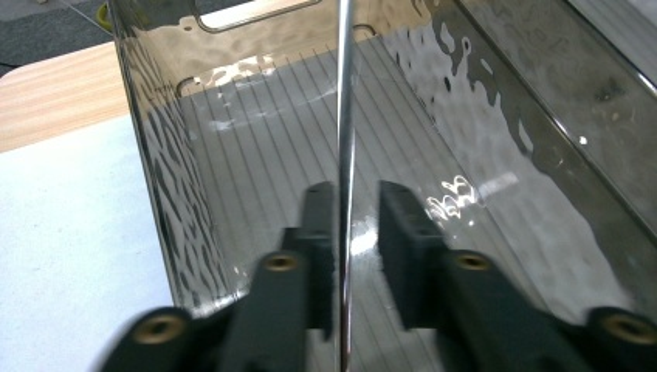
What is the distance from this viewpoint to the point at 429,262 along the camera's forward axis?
78 mm

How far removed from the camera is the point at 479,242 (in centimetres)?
18.6

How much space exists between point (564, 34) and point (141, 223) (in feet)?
0.792

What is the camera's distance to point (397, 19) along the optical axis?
0.700 feet

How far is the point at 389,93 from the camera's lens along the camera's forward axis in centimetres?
22.6

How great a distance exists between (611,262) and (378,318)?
3.97 inches

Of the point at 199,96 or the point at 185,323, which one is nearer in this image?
the point at 185,323

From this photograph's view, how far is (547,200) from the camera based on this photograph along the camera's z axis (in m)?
0.148

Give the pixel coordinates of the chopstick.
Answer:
[344,155]

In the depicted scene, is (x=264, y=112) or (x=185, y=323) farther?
(x=264, y=112)

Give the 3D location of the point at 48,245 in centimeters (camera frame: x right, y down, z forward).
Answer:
(-15.6, 3.3, 18.6)

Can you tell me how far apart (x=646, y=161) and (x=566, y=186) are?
0.045 m

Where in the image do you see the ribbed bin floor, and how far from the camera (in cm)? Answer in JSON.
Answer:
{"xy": [310, 138], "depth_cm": 21.3}

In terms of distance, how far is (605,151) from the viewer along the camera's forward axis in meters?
0.162

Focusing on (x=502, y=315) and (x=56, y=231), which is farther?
(x=56, y=231)

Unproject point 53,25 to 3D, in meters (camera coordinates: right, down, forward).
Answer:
(-0.960, -0.561, 1.166)

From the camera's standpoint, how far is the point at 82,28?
116.1 centimetres

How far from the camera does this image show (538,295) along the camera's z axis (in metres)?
0.174

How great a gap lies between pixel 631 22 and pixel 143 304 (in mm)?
382
